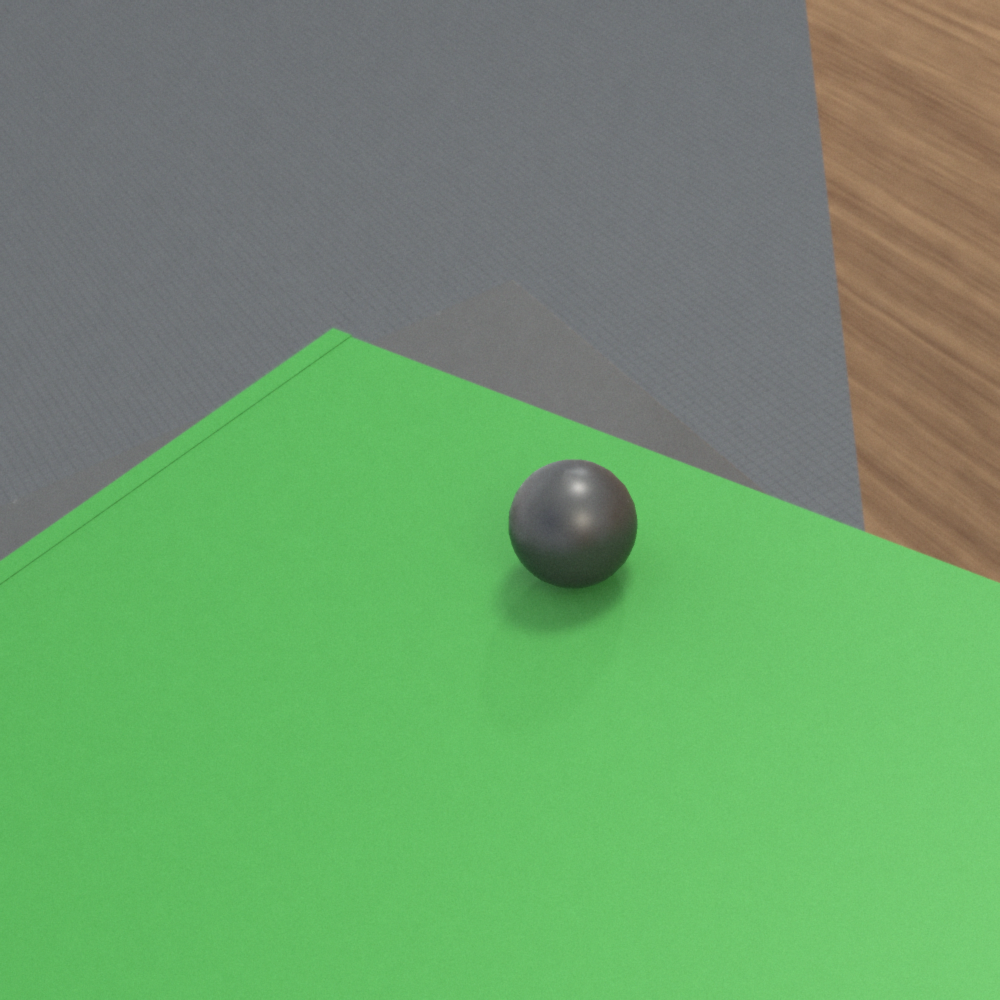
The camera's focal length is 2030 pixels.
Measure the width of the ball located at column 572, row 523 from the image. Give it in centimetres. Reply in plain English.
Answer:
About 3.9 cm.
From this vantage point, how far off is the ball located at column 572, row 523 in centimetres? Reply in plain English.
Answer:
About 60.4 cm.
